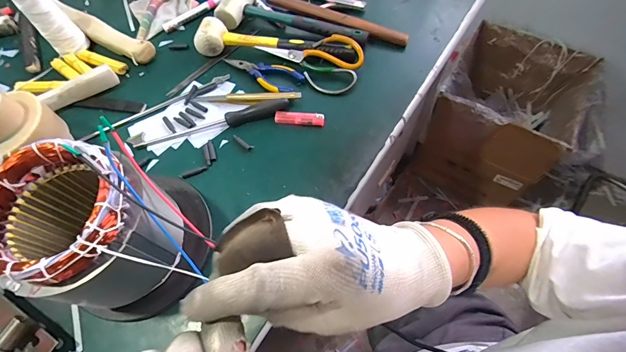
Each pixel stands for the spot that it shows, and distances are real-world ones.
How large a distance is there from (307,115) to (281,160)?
8.6 centimetres

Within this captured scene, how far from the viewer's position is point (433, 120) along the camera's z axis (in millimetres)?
1046

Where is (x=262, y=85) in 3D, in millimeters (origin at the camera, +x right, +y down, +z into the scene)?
(-86, -156, 578)

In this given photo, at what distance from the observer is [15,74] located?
65.3 cm

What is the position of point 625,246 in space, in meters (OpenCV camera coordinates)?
(0.242, 0.055, 0.260)

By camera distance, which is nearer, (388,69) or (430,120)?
(388,69)

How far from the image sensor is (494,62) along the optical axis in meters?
1.19

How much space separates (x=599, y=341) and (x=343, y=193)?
31.0 cm

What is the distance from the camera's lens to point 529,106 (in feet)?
4.12

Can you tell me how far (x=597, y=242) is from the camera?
0.28m

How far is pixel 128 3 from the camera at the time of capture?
71.5 centimetres

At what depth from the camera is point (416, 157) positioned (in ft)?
3.99

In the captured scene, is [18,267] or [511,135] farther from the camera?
[511,135]

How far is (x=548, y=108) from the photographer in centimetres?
120.4

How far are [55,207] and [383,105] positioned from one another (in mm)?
474

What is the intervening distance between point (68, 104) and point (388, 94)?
21.58 inches

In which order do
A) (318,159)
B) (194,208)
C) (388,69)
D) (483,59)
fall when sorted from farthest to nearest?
1. (483,59)
2. (388,69)
3. (318,159)
4. (194,208)

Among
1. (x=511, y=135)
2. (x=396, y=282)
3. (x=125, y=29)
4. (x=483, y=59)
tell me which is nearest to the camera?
(x=396, y=282)

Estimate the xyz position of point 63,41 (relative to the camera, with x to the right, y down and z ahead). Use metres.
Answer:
(-0.464, -0.251, 0.627)

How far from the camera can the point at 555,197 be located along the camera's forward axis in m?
1.26

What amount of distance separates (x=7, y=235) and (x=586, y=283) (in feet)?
1.71

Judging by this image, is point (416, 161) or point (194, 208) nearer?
point (194, 208)

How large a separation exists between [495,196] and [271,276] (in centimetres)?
122.6
